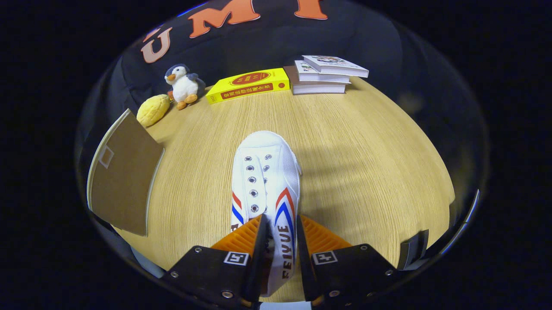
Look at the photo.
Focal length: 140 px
What is the range offset of the plush penguin at x=183, y=86 behind the wooden table at x=366, y=172? -> 17.1 centimetres
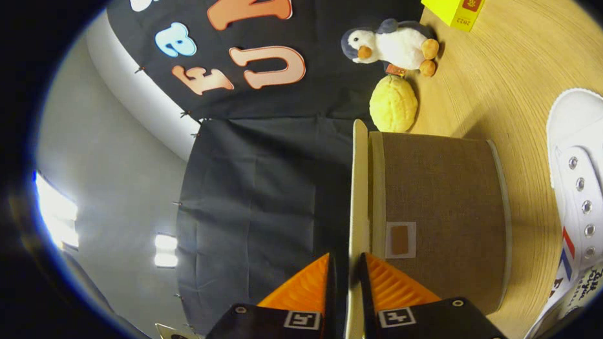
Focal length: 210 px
What is the range offset of the penguin at x=391, y=46 behind the box at x=439, y=210? -> 17.5 centimetres
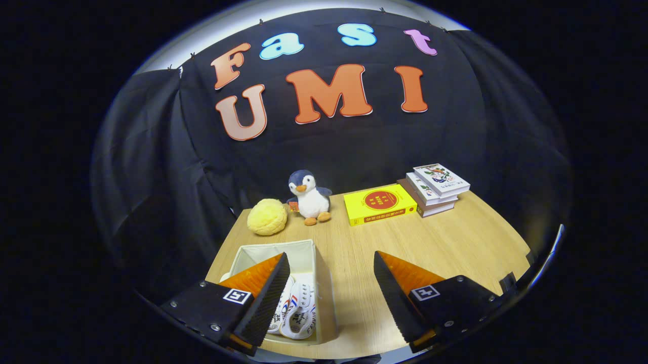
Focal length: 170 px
What is the range offset of the penguin toy at x=309, y=196 behind the table at x=455, y=243? -> 23.0 centimetres
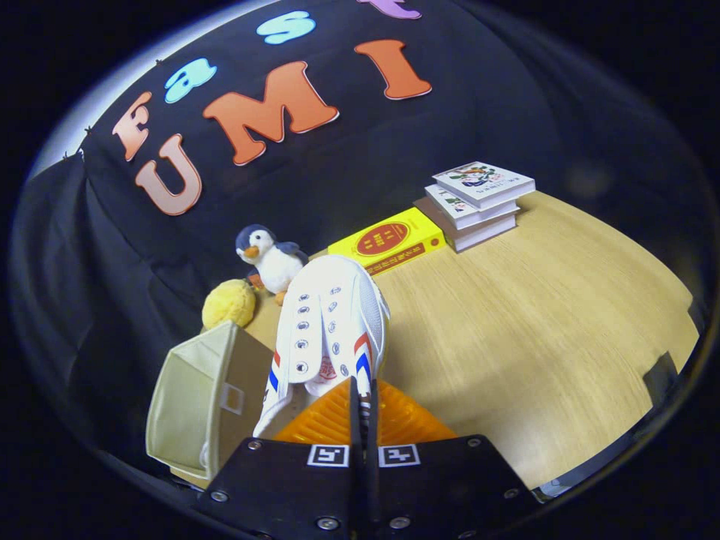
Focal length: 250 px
What is the range offset of the plush penguin at x=269, y=258 behind the wooden table at x=536, y=329? -> 30.8 centimetres
